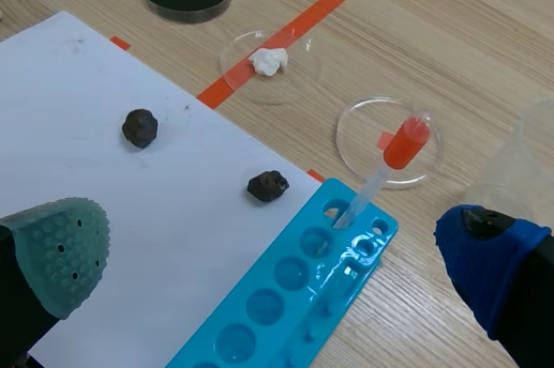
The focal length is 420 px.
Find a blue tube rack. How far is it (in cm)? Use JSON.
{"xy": [273, 328], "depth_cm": 20.8}
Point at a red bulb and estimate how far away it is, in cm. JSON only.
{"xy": [406, 147], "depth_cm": 17.4}
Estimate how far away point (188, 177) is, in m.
0.323
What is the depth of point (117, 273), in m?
0.283
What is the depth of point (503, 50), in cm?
44.1
